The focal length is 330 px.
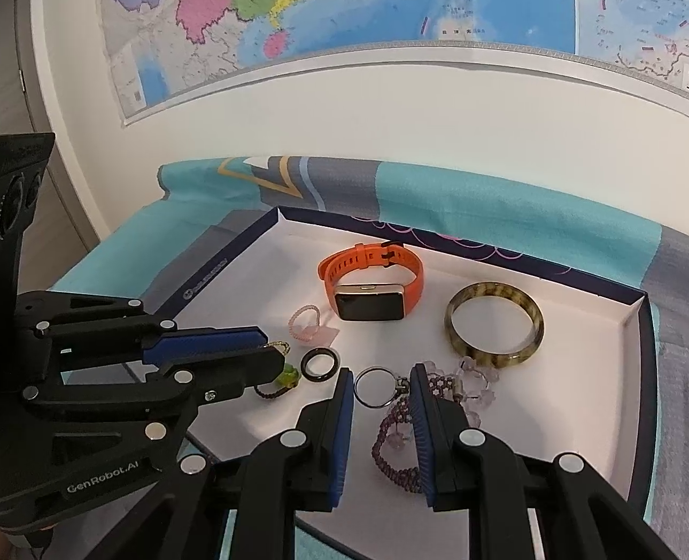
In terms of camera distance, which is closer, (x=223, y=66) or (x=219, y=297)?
(x=219, y=297)

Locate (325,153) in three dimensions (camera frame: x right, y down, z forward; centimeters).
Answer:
(-2.2, -13.3, 32.9)

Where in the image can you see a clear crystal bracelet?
(475,382)

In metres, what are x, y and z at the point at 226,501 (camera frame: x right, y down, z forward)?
(-0.031, 0.054, 0.064)

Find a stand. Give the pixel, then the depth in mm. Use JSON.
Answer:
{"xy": [306, 324], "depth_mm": 213}

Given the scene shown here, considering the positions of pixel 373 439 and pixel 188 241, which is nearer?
pixel 373 439

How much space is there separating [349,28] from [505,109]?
152 mm

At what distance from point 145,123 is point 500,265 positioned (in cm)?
64.3

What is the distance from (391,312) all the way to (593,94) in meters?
0.217

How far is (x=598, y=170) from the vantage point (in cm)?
18.6

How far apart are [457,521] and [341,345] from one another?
120 mm

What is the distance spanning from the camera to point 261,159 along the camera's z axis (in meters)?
0.366

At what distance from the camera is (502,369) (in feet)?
0.526

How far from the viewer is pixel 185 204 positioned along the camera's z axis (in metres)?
0.433

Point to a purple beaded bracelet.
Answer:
(395, 454)

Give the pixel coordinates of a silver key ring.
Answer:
[373,388]

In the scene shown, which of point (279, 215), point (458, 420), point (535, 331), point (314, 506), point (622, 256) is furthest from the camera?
point (279, 215)

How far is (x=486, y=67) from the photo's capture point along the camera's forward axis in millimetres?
193

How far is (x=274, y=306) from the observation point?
231mm

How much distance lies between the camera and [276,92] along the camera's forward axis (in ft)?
1.023

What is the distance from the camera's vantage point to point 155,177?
0.588 m
